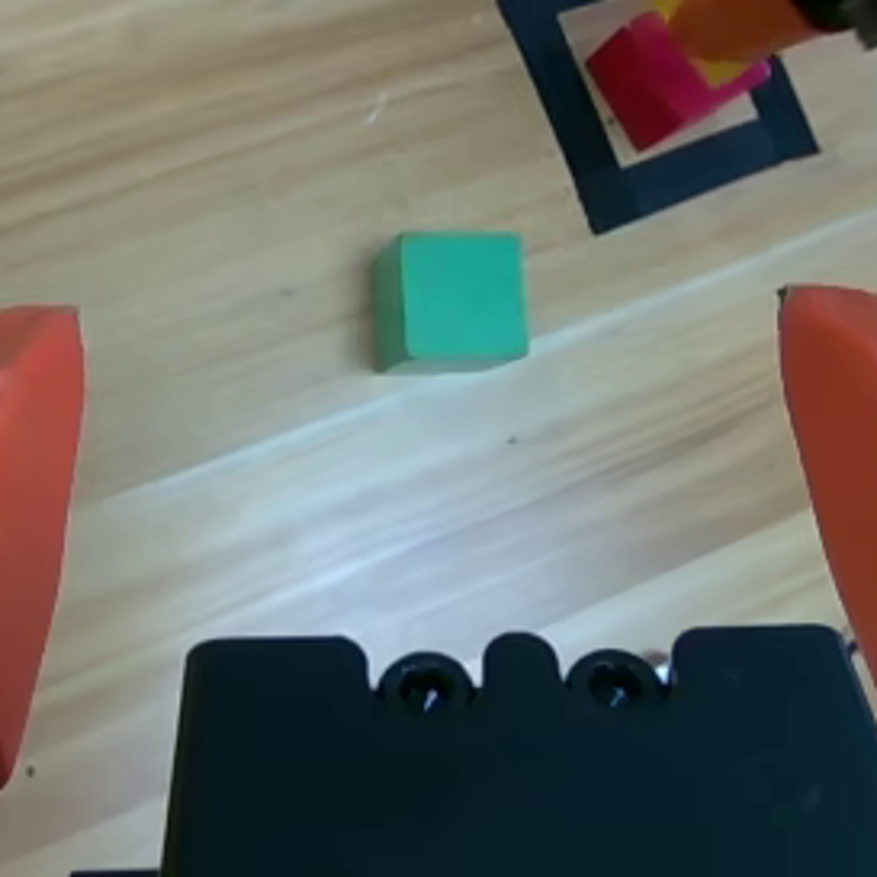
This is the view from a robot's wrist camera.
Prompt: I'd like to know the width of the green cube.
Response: It's about 5.0 cm across.

